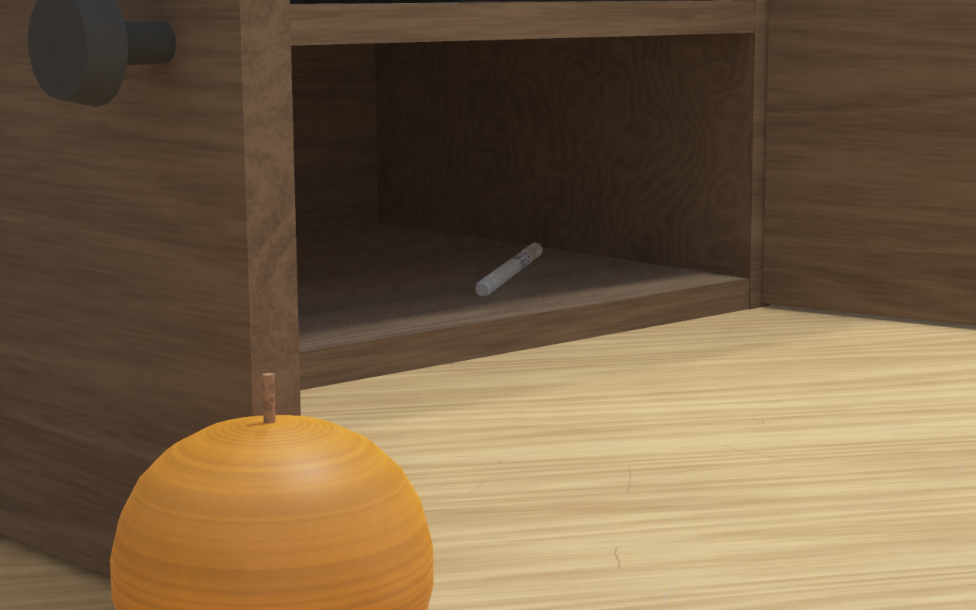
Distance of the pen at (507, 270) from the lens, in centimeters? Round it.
82 cm.
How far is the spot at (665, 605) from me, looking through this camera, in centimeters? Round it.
43 cm.
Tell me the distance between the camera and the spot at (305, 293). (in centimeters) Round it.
80 cm.
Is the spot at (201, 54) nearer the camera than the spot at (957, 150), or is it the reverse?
The spot at (201, 54).
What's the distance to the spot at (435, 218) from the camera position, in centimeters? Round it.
101 cm.
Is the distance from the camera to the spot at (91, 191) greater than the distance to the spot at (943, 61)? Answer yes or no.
No.
